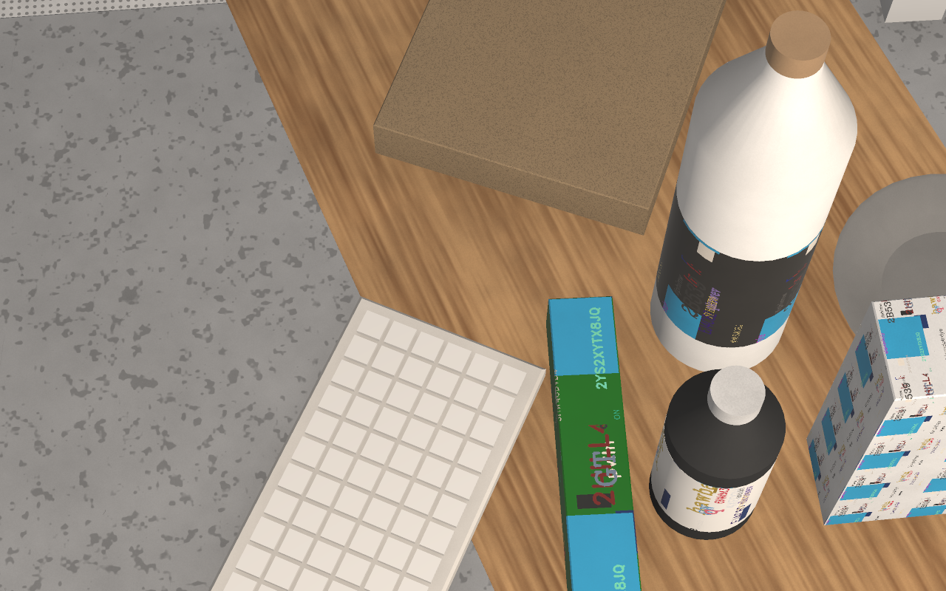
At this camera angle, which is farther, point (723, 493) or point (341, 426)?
point (341, 426)

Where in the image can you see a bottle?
[715, 452]

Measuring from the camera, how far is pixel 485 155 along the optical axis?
1.15 meters

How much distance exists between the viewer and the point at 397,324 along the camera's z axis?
1.11 m

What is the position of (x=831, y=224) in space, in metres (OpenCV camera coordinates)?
(0.241, -0.047, 1.167)

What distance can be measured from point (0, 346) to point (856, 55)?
620 mm

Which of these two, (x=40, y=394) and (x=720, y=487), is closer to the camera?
(x=720, y=487)

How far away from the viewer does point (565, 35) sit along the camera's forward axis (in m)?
1.19

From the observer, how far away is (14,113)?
120.3cm

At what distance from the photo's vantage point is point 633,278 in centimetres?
114.7

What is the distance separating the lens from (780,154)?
89.6cm

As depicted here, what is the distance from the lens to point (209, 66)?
1.22m

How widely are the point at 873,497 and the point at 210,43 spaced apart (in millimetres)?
554

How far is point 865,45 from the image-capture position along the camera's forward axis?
1.23 meters

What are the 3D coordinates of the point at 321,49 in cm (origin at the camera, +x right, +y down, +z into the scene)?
(-10.7, -17.3, 122.7)

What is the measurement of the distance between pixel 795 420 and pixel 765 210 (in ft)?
0.72

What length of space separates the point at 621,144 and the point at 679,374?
15.8 cm
